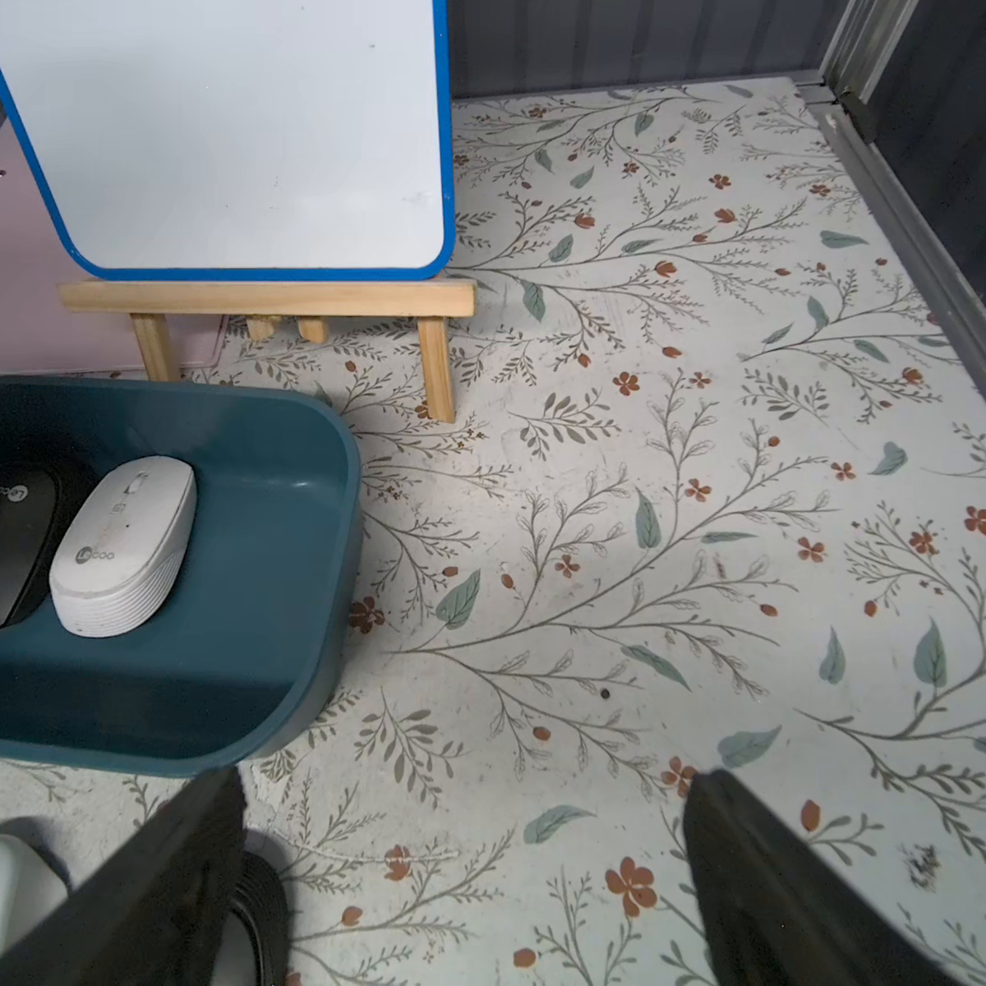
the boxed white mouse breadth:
6cm
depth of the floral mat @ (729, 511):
31cm
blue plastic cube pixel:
Blue plastic cube not visible
